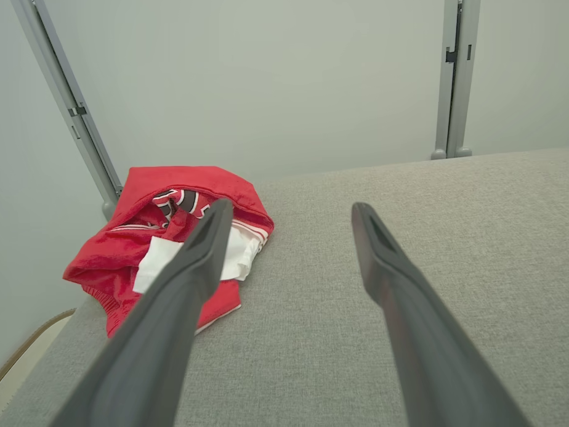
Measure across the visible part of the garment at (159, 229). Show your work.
True size ≈ 19.7 cm
Opposite edges: (72, 281), (244, 179)
Size in the image = sqrt((244 - 72)^2 + (281 - 179)^2) = 200 px
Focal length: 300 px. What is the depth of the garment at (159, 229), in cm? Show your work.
Distance from the camera = focal length * true size / size in the image = 300 * 19.7 / 200 = 29.6 cm
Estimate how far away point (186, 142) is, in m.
0.875
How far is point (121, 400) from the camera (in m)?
0.051
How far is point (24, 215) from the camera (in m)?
0.596
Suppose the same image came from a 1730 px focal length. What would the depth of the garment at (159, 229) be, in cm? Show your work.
Distance from the camera = focal length * true size / size in the image = 1730 * 19.7 / 200 = 170.4 cm
